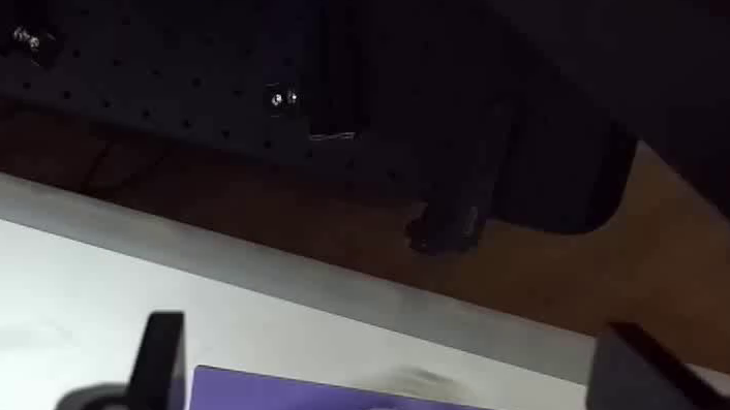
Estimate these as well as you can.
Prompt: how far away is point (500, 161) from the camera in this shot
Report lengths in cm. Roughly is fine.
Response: 51 centimetres

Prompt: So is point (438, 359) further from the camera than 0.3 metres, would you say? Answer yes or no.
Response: Yes

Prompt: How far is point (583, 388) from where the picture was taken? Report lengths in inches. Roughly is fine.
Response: 23 inches

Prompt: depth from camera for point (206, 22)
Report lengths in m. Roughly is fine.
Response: 0.53 metres

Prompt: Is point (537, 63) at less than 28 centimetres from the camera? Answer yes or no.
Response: No

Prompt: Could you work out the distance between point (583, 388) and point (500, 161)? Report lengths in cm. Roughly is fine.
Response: 19 centimetres

